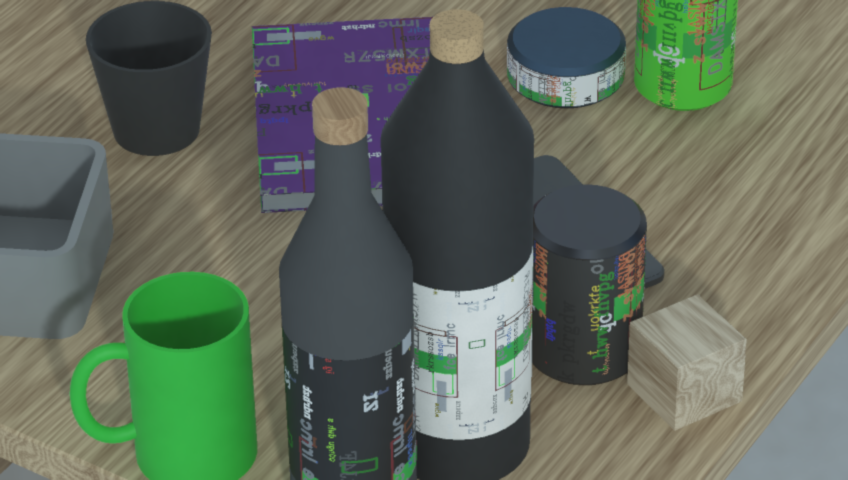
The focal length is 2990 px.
Q: Estimate, in the real 3D scene, the distance from point [343, 155] to the block near [686, 362]. (Unit: centimetres)
A: 31
Q: Give me the direct distance from point [746, 393] to the bottle near [347, 316]. (Unit: centimetres)
A: 33
Q: Give me the depth of the block near [686, 362]. (Unit: centimetres)
A: 183
